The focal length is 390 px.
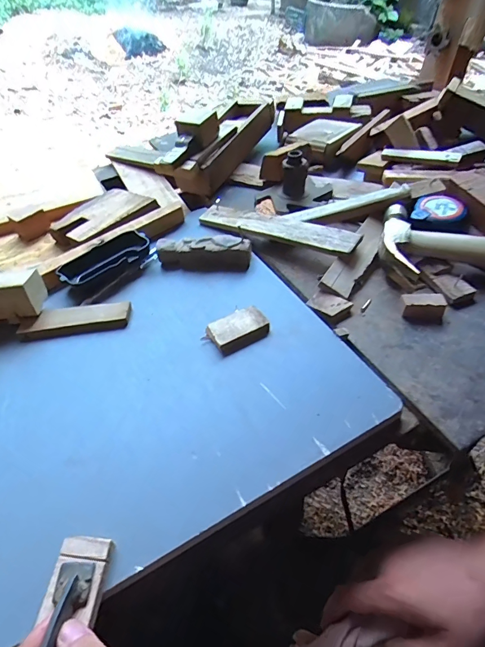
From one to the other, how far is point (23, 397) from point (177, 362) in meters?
0.15

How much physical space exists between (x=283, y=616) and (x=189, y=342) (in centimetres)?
30.4

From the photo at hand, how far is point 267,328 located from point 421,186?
30.7 cm

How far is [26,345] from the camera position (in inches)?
15.84

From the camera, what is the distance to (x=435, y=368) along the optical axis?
36.0cm

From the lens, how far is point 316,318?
1.309 ft

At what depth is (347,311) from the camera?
41.1 centimetres

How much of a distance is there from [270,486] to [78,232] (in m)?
0.40

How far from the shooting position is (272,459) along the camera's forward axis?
30.6cm

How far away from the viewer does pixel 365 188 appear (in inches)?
22.34

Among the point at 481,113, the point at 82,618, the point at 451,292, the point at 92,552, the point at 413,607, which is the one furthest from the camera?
the point at 481,113

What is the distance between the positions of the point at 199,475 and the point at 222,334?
0.444 ft

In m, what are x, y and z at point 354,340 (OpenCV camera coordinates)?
(0.113, 0.017, 0.389)

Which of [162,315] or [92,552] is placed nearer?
[92,552]

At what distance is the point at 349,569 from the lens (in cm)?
42.9

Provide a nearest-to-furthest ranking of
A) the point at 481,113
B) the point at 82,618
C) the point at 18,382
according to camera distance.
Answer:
the point at 82,618, the point at 18,382, the point at 481,113

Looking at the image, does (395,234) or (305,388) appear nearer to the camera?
(305,388)

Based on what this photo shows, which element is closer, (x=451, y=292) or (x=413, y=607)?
(x=413, y=607)

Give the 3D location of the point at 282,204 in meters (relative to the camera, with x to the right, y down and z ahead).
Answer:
(0.057, -0.169, 0.549)

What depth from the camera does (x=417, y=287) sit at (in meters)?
0.44

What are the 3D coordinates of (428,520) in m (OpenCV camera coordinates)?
(0.434, 0.458, 0.900)

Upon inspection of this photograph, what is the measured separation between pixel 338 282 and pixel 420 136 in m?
0.33

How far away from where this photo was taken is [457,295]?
1.343 feet
